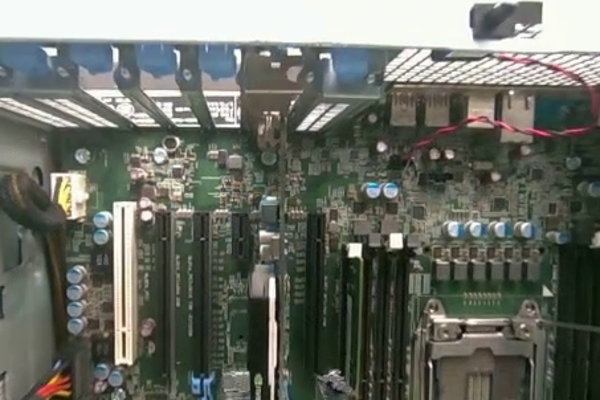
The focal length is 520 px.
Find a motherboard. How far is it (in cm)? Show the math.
Position in the image: (376, 254)
Opposite edges: (90, 345), (560, 285)
Size in the image = sqrt((560 - 90)**2 + (345 - 285)**2) = 474 px
True size ~ 26.6 cm
Distance = focal length * true size / size in the image = 520 * 26.6 / 474 = 29.2 cm
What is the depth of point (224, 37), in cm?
13.3
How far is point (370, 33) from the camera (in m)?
0.134
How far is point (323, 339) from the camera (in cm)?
28.8
